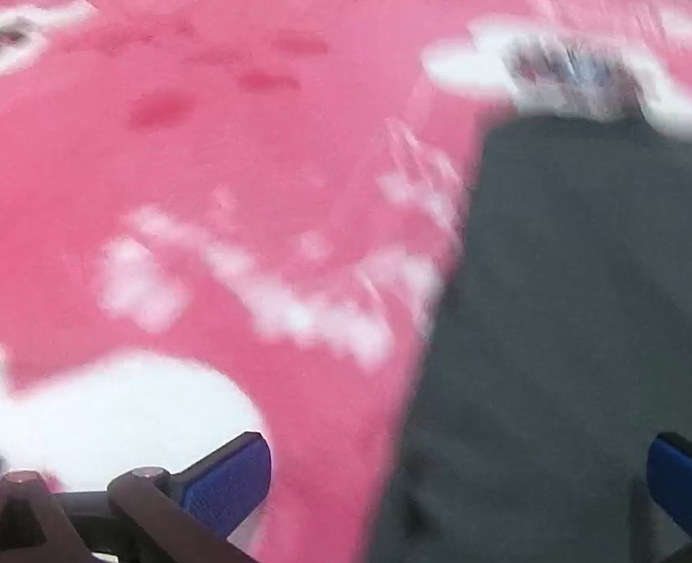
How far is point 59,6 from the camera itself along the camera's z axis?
1.847 ft

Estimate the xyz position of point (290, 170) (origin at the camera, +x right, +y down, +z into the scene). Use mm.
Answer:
(-29, -55, 287)

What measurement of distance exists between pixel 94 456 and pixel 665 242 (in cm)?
21.4

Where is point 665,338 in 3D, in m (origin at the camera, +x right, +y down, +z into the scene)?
(0.104, 0.019, 0.169)

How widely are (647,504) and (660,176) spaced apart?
15.6cm

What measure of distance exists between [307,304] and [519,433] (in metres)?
0.093

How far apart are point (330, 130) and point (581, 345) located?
20.8 cm

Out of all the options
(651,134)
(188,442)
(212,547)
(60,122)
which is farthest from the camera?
(60,122)

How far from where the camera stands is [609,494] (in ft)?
0.438

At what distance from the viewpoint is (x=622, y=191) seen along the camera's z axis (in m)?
0.218

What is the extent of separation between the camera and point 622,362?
0.163 metres

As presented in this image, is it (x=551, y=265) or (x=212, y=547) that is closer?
(x=212, y=547)

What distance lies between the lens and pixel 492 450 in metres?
0.144

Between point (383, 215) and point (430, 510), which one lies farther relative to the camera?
point (383, 215)

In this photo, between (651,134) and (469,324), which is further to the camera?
(651,134)

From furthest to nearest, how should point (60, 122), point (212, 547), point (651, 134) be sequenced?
point (60, 122)
point (651, 134)
point (212, 547)

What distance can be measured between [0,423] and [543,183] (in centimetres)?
22.1

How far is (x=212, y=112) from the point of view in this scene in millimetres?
340

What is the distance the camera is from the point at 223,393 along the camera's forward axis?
177 mm

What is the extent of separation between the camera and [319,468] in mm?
158

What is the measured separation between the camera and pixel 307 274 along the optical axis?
0.223m

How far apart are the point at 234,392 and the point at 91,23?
501 millimetres

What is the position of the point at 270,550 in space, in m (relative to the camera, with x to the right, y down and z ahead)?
(-0.022, 0.069, 0.138)
